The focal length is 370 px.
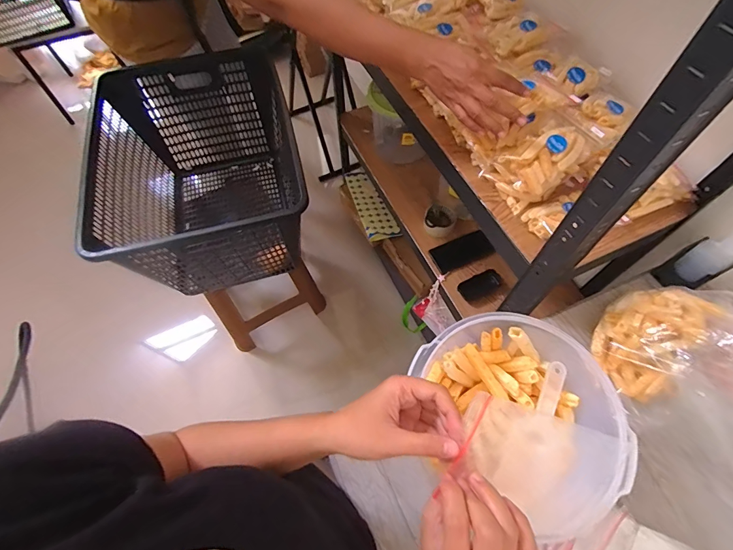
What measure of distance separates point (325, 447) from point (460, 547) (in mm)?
125

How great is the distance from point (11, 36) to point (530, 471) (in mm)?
2510

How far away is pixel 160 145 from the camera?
111.8 centimetres

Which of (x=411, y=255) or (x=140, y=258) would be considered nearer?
(x=140, y=258)

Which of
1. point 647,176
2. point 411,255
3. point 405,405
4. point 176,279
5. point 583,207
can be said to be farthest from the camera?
point 411,255

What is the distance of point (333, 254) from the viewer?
7.174ft

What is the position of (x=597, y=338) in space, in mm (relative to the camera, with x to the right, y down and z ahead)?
(357, 97, 574)

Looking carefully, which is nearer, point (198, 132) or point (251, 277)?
point (251, 277)

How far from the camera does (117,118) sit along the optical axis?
974 millimetres

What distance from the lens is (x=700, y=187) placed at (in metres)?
0.584

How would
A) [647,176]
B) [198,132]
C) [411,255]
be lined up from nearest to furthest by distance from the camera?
[647,176] → [198,132] → [411,255]

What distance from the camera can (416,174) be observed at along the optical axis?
1136 mm

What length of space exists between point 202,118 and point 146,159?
20.1 cm

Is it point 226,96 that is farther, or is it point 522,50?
point 226,96

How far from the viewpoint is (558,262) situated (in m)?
0.526

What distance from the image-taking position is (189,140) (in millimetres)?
1141

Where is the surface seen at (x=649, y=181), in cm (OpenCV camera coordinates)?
(28.6, -9.5, 37.6)

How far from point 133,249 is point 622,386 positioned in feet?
2.774

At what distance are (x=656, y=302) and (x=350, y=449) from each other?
0.494 meters

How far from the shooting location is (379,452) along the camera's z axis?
11.69 inches

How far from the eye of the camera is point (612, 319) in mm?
561

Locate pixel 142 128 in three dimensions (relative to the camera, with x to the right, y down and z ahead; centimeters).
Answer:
(-64.2, -41.9, 106.1)

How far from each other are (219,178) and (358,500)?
3.484ft
